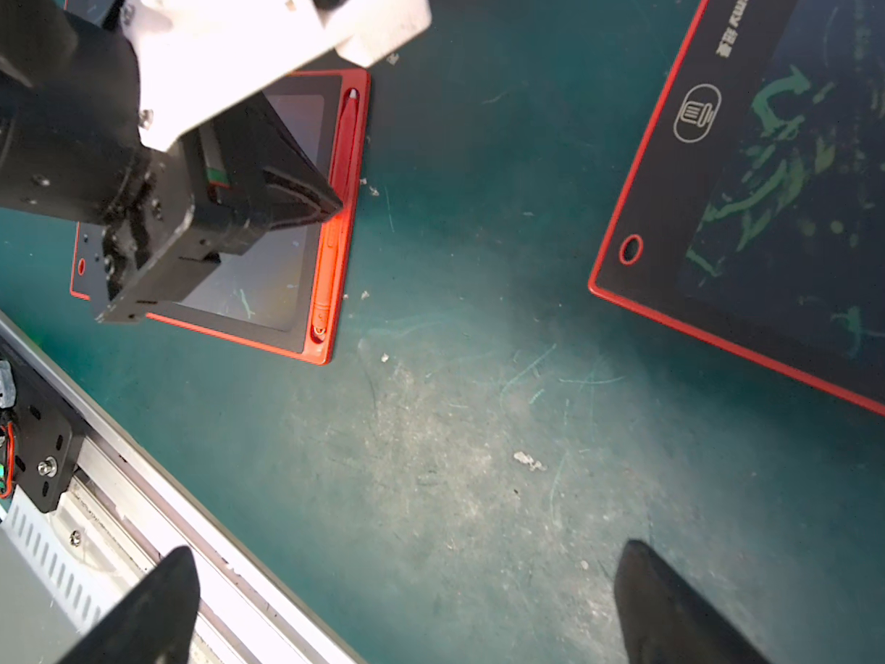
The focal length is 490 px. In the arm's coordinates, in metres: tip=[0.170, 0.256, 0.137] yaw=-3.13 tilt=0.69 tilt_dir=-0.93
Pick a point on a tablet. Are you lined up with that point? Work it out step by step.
Tablet: at (281, 338)
Spot straight below the gripper: (530, 451)
Gap right in the picture ≈ -0.133 m
Gap up in the picture ≈ 0.046 m
Picture right, in the arm's axes = (cos(yaw), sin(yaw)) = (cos(-3.13), sin(-3.13)) = (-1.000, -0.012)
Picture up, in the arm's axes = (-sin(yaw), cos(yaw)) = (0.012, -1.000)
Move = gap right × picture right + gap up × picture up = -0.133 × (-1.000, -0.012) + 0.046 × (0.012, -1.000) = (0.134, -0.044) m
Target = tip + move = (0.170, 0.256) + (0.134, -0.044) = (0.304, 0.212) m
Distance to move = √(0.134² + (-0.044)²) = 0.141 m
Lined up (within 0.02 m)? 0.141 ≥ 0.02, so no
